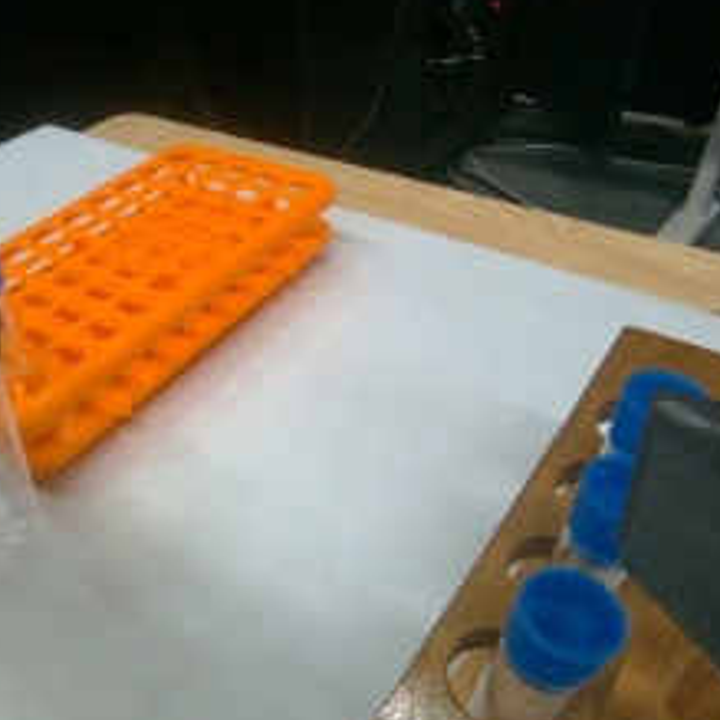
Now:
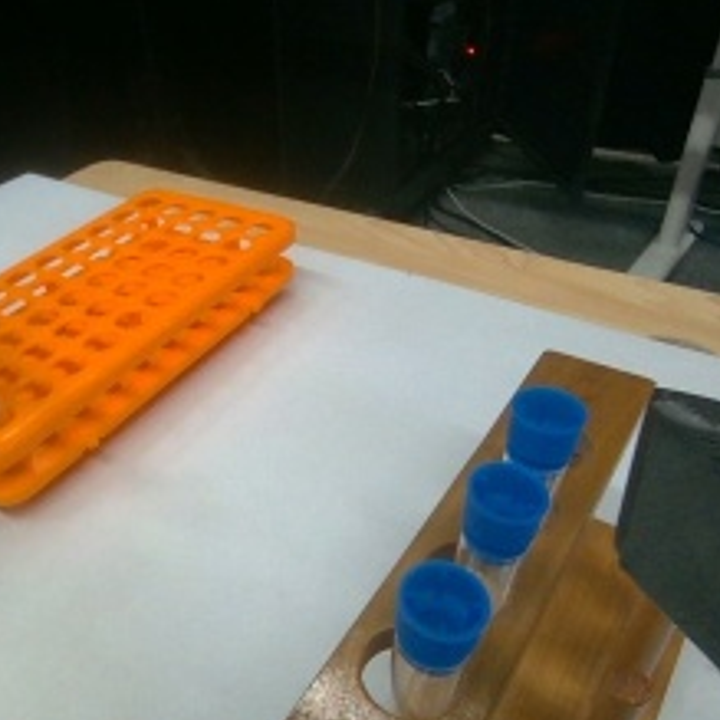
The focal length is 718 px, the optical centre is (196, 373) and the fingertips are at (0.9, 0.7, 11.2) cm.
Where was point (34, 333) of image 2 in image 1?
[62, 294]
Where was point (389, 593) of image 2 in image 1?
[475, 592]
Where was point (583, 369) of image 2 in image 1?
[668, 347]
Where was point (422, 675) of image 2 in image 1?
[529, 689]
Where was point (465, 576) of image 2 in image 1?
[593, 587]
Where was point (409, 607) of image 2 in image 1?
[532, 619]
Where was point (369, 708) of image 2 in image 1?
[461, 718]
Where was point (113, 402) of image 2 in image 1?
[146, 369]
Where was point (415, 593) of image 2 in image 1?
[534, 603]
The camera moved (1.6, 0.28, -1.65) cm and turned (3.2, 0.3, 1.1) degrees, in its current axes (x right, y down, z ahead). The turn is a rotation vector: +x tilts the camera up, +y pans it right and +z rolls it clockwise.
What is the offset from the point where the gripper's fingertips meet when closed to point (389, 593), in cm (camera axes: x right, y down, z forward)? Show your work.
In image 1: (475, 592)
Lens distortion: small
Corrected for the turn = (475, 592) rotated by (-3.2, -0.3, -1.1) degrees = (480, 631)
Parallax in x = 480 - 389 = 91 px
Pixels from centre = 480 - 196 = 284 px
Depth = (focal length * move right - pixels from centre * move ahead) / parallax = (718 * 1.6 - 284 * (-1.65)) / 91 = (1148.8 - (-468.6)) / 91 = 1617.4 / 91 = 17.8 cm
Right of the camera = (x - centre x) * depth / focal length = (389 - 196) * 17.8 / 718 = 4.8 cm
Down from the camera = (y - centre y) * depth / focal length = (593 - 373) * 17.8 / 718 = 5.5 cm
From the fingertips = (right, down, depth) - fingertips = (4.8, 5.5, 17.8) - (0.9, 0.7, 11.2) = (3.9, 4.8, 6.6) cm
Is that point where the fingertips would close? no
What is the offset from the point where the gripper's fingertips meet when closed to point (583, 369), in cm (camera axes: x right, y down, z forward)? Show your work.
In image 1: (668, 347)
Lens distortion: small
Corrected for the turn = (668, 347) rotated by (-3.2, -0.3, -1.1) degrees = (662, 378)
Parallax in x = 662 - 583 = 79 px
Pixels from centre = 662 - 196 = 466 px
Depth = (focal length * move right - pixels from centre * move ahead) / parallax = (718 * 1.6 - 466 * (-1.65)) / 79 = (1148.8 - (-768.9)) / 79 = 1917.7 / 79 = 24.3 cm
Right of the camera = (x - centre x) * depth / focal length = (583 - 196) * 24.3 / 718 = 13.1 cm
Down from the camera = (y - centre y) * depth / focal length = (369 - 373) * 24.3 / 718 = -0.1 cm
From the fingertips = (right, down, depth) - fingertips = (13.1, -0.1, 24.3) - (0.9, 0.7, 11.2) = (12.2, -0.8, 13.1) cm
Is that point where the fingertips would close? no
